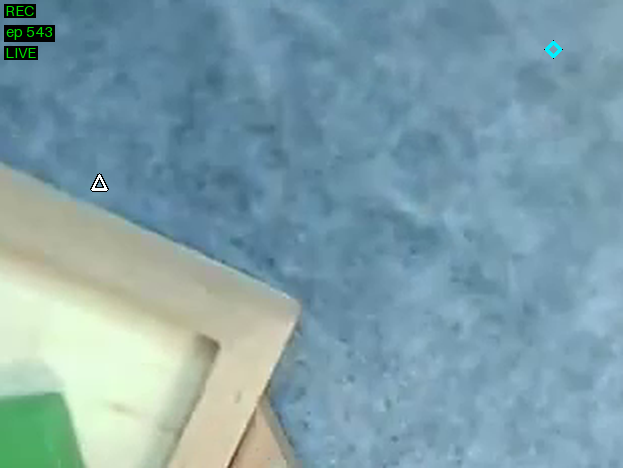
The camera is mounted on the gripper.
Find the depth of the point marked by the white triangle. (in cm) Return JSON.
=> {"answer_cm": 14.8}
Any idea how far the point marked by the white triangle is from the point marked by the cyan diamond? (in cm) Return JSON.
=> {"answer_cm": 7.3}
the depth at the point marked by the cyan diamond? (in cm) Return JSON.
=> {"answer_cm": 13.9}
